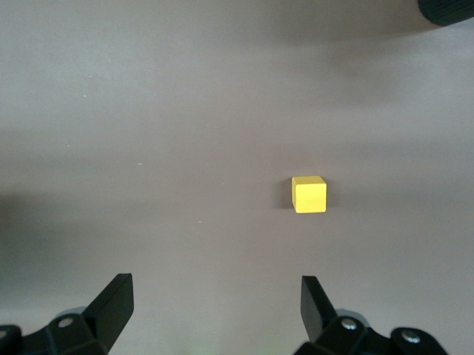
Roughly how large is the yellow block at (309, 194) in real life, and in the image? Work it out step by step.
Real size ≈ 6.4 cm
Edge pixels: (309, 176), (309, 213)
Size in the image = 213 - 176 = 37 px
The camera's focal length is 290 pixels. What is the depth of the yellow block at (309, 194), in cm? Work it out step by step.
Distance from the camera = focal length · real size / size in the image = 290 · 6.4 / 37 = 50.2 cm
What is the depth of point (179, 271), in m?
0.573
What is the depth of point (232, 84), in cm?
46.6
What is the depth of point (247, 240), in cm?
54.6
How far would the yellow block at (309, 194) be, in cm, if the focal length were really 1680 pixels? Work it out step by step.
Distance from the camera = focal length · real size / size in the image = 1680 · 6.4 / 37 = 290.6 cm
